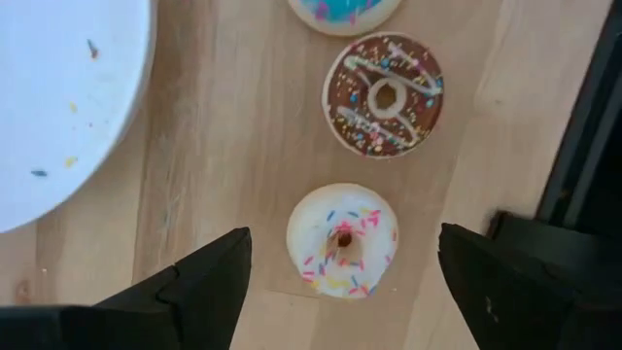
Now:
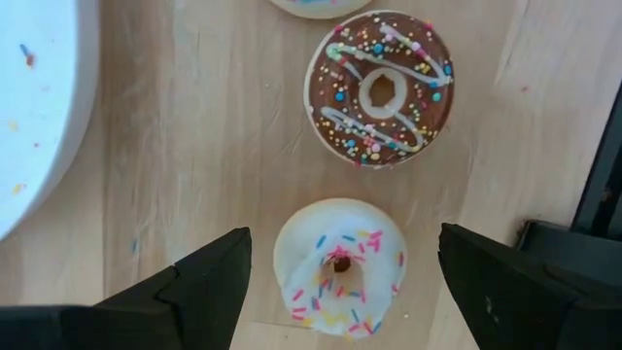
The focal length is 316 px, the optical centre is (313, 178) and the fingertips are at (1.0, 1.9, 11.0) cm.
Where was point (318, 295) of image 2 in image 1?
[324, 262]
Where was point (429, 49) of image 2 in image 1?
[425, 65]
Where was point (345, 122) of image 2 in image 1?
[356, 119]
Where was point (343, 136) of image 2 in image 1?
[353, 131]
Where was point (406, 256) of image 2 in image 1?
[398, 234]
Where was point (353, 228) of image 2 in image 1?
[357, 206]
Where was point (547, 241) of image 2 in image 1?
[515, 230]
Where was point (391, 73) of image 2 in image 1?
[393, 83]
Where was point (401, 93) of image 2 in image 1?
[401, 99]
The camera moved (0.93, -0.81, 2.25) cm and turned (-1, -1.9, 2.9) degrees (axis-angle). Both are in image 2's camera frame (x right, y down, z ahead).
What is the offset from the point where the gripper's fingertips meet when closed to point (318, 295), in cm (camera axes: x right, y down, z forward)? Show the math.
Same point in image 1: (324, 262)
Lens distortion: small
Corrected for the turn = (324, 262) rotated by (1, 1.9, -2.9) degrees = (339, 255)
Shift in y = 255 − 295 = -40 px
Pixels from centre = 255 − 178 = 77 px
Depth = (focal length × move down − pixels from centre × move ahead) ÷ shift = (316 × (-0.81) − 77 × 2.25) ÷ (-40) = (-255.96 − 173.25) ÷ (-40) = -429.21 ÷ (-40) = 10.7 cm
Right of the camera = (x − centre x) × depth ÷ focal length = (318 − 313) × 10.7 ÷ 316 = 0.2 cm
Down from the camera = (y − centre y) × depth ÷ focal length = (295 − 178) × 10.7 ÷ 316 = 4.0 cm
Offset = (right, down, depth) − fingertips = (0.2, 4.0, 10.7) − (1.0, 1.9, 11.0) = (-0.8, 2.1, -0.3) cm
Between the fingers? no
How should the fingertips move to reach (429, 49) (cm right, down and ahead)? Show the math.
Same point in image 1: (425, 65)
Lens distortion: small
Corrected for the turn = (425, 65) rotated by (1, 1.9, -2.9) degrees = (432, 51)
Shift in x = 432 − 429 = 3 px, too small to triangulate
Depth by eye ≈ 9.1 cm
Right of the camera = (x − centre x) × depth ÷ focal length = (429 − 313) × 9.1 ÷ 316 = 3.3 cm
Down from the camera = (y − centre y) × depth ÷ focal length = (49 − 178) × 9.1 ÷ 316 = -3.7 cm
Offset = (right, down, depth) − fingertips = (3.3, -3.7, 9.1) − (1.0, 1.9, 11.0) = (2.3, -5.6, -1.9) cm
Between the fingers? no
